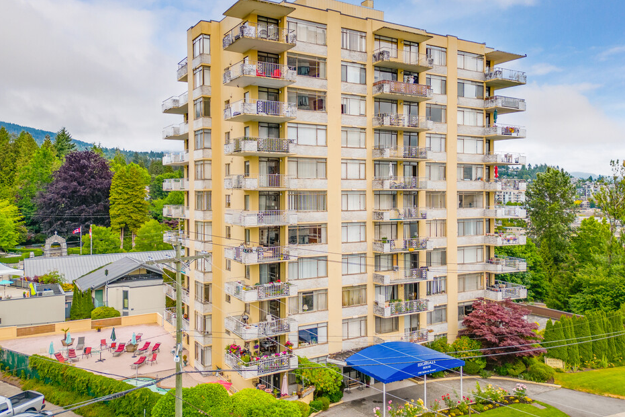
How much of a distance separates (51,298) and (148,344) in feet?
48.8

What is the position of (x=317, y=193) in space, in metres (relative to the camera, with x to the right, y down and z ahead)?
(0.35, -1.09, 33.59)

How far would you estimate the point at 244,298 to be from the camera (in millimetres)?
29693

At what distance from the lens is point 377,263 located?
36379mm

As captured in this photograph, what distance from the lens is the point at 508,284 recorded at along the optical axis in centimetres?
4277

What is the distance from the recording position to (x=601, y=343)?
3833cm

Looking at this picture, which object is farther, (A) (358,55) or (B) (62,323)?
(B) (62,323)

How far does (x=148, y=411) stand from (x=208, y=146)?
18.9 m

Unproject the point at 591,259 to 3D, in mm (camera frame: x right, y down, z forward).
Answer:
(34500, 6328, 57546)

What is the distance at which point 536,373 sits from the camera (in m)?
34.8

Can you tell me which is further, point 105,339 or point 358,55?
point 105,339

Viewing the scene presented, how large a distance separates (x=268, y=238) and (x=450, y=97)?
2022 centimetres

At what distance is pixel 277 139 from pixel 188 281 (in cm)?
1453

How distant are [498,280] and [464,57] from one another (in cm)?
2237

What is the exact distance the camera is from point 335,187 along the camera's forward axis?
34.0 metres

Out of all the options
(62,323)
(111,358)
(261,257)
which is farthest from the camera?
(62,323)

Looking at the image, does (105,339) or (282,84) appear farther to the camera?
(105,339)

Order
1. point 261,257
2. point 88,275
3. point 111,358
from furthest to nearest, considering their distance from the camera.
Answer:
point 88,275
point 111,358
point 261,257

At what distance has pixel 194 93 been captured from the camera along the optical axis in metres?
36.2

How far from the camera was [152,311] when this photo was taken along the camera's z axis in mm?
51033

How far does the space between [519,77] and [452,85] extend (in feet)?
24.9

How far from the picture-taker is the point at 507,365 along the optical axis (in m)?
35.9

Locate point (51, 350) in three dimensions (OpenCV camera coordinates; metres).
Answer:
(-19.85, 10.79, 35.87)
